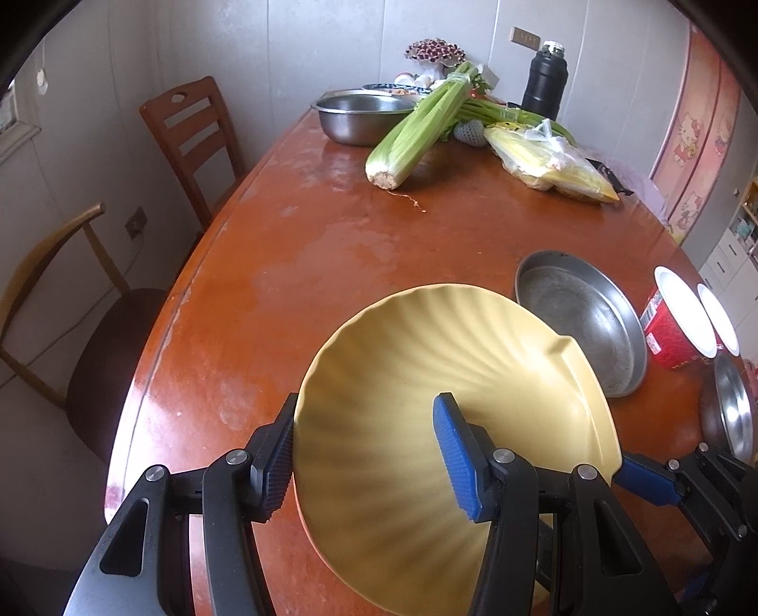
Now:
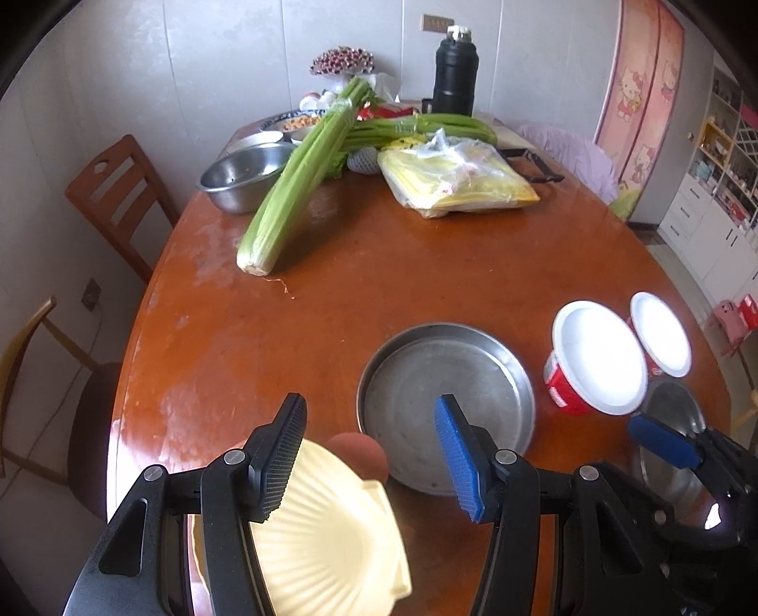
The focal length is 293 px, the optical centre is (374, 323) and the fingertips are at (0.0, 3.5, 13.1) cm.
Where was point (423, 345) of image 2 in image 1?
[551, 272]
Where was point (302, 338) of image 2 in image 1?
[436, 243]
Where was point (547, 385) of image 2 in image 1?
[644, 334]
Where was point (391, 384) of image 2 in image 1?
[530, 296]
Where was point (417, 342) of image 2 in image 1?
[548, 268]
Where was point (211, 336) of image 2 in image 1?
[327, 225]
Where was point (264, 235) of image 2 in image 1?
[402, 150]
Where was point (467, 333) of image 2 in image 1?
[589, 271]
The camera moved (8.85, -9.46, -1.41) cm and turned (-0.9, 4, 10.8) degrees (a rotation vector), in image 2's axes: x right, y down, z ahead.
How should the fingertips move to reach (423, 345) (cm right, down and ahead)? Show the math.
Match in image 1: (551, 272)
Lens distortion: too large to triangulate
Estimated depth ~ 24.5 cm
Right of the camera = (x - centre x) * depth / focal length = (423 - 374) * 24.5 / 293 = 4.1 cm
Down from the camera = (y - centre y) * depth / focal length = (345 - 323) * 24.5 / 293 = 1.8 cm
Offset = (right, down, depth) - fingertips = (4.1, 1.8, 24.5) - (0.0, 3.5, 13.1) = (4.1, -1.7, 11.4) cm
Would the fingertips close on that exact spot? no
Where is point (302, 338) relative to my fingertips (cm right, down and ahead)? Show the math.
Match in image 1: (436, 243)
Lens distortion: small
Without the rotation = (436, 243) rotated by (0.9, -4, -10.8) degrees = (399, 231)
Parallax in y = 231 - 338 = -107 px
Pixels from centre = 231 - 323 = -92 px
Depth = (focal length * move down - pixels from centre * move ahead) / parallax = (293 * (-9.46) - (-92) * (-1.41)) / (-107) = (-2771.78 - 129.72) / (-107) = -2901.5 / (-107) = 27.1 cm
Right of the camera = (x - centre x) * depth / focal length = (302 - 374) * 27.1 / 293 = -6.7 cm
Down from the camera = (y - centre y) * depth / focal length = (338 - 323) * 27.1 / 293 = 1.4 cm
Offset = (right, down, depth) - fingertips = (-6.7, 1.4, 27.1) - (0.0, 3.5, 13.1) = (-6.7, -2.1, 14.0) cm
Would the fingertips close on that exact spot? no
